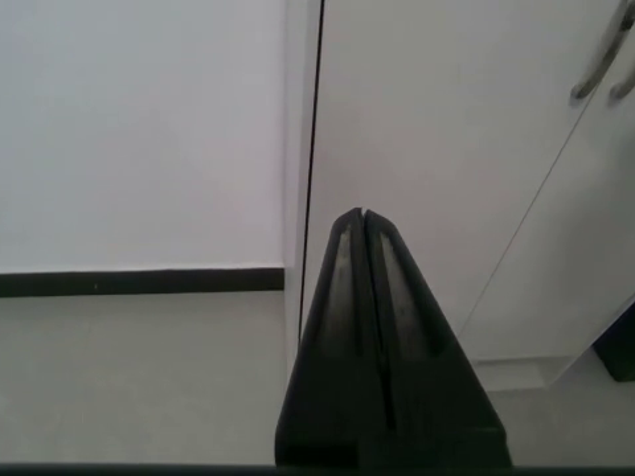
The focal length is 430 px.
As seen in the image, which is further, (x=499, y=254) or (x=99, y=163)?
(x=99, y=163)

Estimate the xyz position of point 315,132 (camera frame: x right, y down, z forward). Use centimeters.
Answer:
(-0.2, -7.3, 29.7)

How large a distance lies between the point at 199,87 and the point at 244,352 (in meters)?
0.390

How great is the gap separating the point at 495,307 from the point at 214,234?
399 millimetres

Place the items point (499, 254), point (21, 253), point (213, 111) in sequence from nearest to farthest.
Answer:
point (499, 254)
point (213, 111)
point (21, 253)

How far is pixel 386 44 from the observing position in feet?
0.855

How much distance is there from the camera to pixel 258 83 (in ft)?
1.616

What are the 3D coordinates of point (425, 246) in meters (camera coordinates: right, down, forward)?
(0.099, 0.008, 0.395)

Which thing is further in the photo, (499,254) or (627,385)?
(627,385)

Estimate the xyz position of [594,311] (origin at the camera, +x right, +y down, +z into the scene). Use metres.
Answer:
(0.328, 0.087, 0.498)

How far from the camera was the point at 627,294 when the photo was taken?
1.566 feet

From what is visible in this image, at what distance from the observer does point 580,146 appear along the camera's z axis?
0.331 m

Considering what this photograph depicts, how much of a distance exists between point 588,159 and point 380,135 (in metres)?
0.179

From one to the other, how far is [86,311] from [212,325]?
198mm

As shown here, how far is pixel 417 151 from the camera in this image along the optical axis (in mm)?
319

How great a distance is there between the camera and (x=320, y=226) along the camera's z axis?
35.9 cm

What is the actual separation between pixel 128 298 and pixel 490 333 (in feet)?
1.807

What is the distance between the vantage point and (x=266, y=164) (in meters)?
0.566

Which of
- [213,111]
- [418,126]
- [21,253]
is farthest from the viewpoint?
[21,253]

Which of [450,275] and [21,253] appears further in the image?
[21,253]

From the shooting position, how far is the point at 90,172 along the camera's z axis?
55.2 cm

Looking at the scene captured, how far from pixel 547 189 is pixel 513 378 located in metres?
0.439

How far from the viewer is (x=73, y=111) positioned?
497 millimetres
